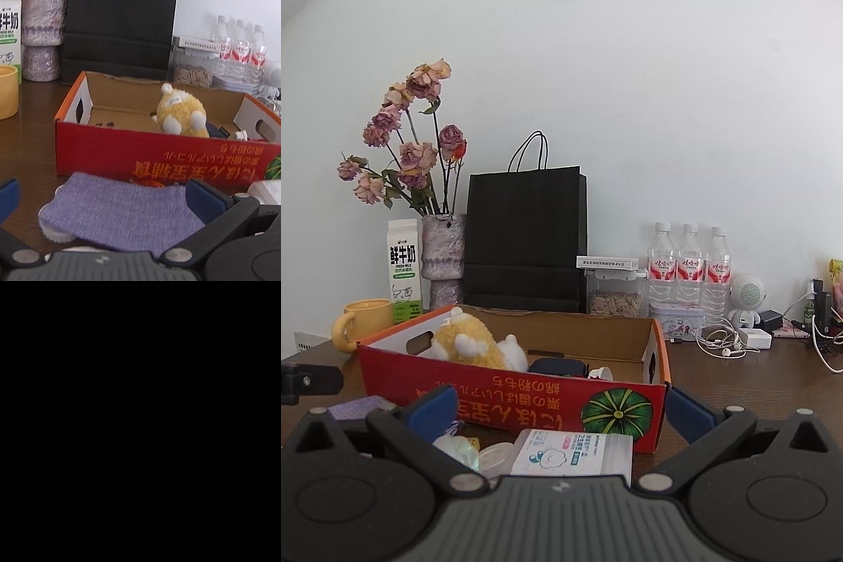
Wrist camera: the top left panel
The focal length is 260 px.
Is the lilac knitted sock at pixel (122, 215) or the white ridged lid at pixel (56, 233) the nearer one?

The white ridged lid.

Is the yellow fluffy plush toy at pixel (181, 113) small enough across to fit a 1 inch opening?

Nope.

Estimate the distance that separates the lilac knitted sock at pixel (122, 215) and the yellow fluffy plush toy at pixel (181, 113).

Approximately 4.6 inches.

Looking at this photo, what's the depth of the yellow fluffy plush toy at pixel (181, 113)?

Approximately 10.2 inches.

